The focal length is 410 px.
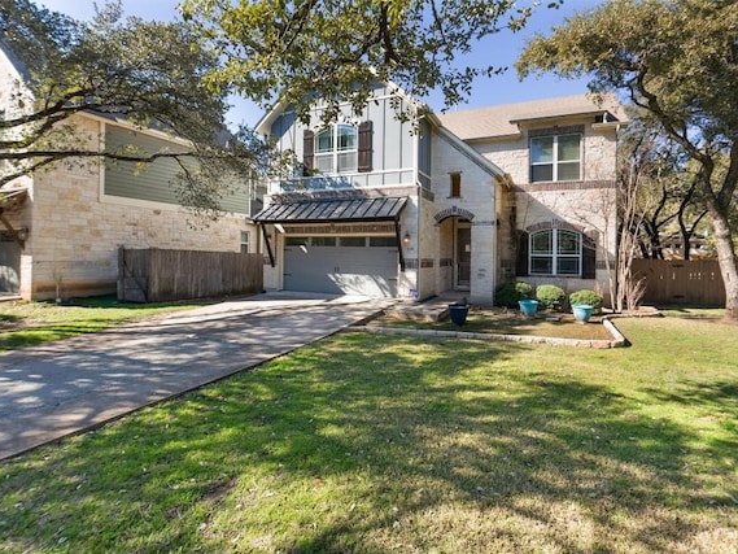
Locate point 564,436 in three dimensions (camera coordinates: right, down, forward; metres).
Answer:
(2.06, 1.67, 4.22)

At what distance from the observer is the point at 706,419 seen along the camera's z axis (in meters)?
4.66

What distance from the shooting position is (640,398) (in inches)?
211

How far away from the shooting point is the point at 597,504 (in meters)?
3.08

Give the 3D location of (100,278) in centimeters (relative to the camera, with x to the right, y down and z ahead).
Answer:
(-989, 5, 1563)

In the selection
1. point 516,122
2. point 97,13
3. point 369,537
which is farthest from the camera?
point 516,122

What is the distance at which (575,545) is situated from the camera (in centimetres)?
266

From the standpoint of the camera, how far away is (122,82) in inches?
367

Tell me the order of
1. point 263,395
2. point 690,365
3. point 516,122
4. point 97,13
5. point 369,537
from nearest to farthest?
point 369,537, point 263,395, point 690,365, point 97,13, point 516,122

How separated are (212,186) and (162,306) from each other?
14.2 ft

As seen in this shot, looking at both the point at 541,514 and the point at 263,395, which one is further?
the point at 263,395

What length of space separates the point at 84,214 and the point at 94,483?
47.9 feet

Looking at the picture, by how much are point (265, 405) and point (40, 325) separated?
28.9ft

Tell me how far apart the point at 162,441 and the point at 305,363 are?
308 centimetres

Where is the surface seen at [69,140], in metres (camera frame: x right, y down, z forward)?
(-9.46, -4.31, 13.44)

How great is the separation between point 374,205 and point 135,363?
922 cm

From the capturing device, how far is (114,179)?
15962mm

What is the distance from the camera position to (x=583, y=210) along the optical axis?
14.6 metres

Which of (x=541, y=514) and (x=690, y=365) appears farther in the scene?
(x=690, y=365)

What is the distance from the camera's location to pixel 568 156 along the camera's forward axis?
49.1 feet

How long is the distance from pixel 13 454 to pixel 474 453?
4.33 metres

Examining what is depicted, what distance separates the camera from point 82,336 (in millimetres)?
9269

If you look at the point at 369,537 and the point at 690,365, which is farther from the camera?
the point at 690,365
